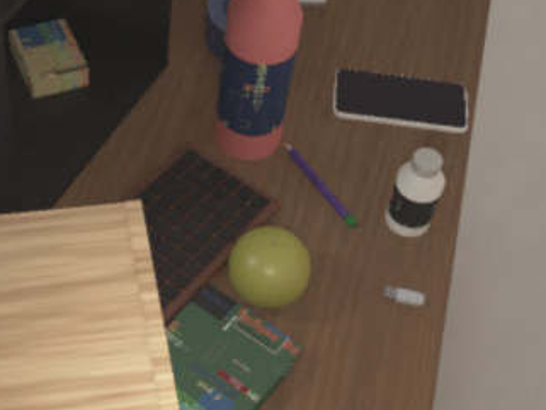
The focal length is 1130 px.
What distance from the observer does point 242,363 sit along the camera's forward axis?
1.072m

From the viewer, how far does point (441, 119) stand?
4.330ft

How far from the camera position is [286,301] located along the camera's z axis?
1108 millimetres

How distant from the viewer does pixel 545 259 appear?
6.665 feet

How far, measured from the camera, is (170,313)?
3.633 feet

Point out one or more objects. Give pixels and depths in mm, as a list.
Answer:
- bottle (415, 194): 1164 mm
- box (48, 58): 1264 mm
- phone (400, 101): 1331 mm

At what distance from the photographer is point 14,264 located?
539 millimetres

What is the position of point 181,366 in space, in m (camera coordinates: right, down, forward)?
(-0.087, 0.153, 1.062)

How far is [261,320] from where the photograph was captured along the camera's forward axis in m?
1.104

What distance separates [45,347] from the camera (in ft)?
1.683

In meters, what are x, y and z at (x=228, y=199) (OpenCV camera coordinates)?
(-0.047, -0.005, 1.199)
